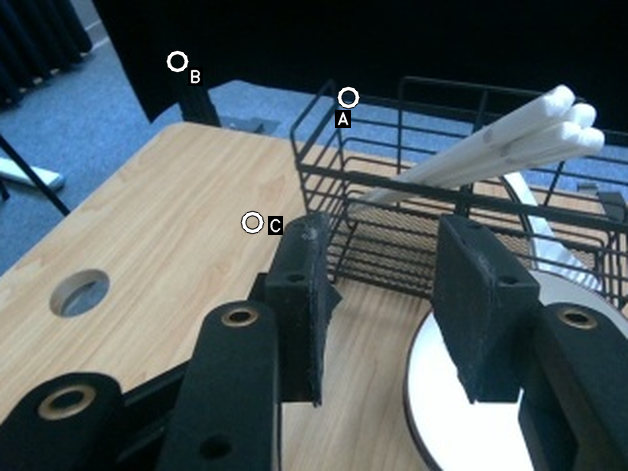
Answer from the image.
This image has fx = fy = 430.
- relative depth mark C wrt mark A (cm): 11.5
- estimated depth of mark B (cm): 132.6
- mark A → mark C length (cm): 16.5
